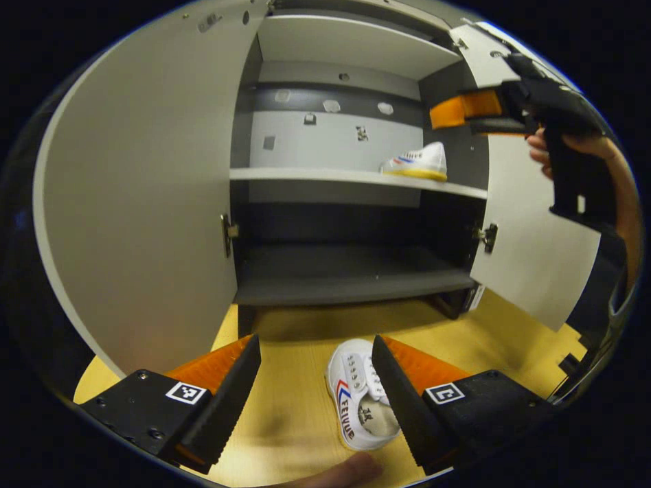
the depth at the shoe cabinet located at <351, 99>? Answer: 49.0 centimetres
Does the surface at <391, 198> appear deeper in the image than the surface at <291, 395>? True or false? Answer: true
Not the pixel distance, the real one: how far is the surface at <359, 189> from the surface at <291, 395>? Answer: 55.5 centimetres
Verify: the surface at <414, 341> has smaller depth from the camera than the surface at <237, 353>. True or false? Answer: false
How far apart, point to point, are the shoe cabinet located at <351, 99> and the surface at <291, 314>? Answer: 65.6 centimetres
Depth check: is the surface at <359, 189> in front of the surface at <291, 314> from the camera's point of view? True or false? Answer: false
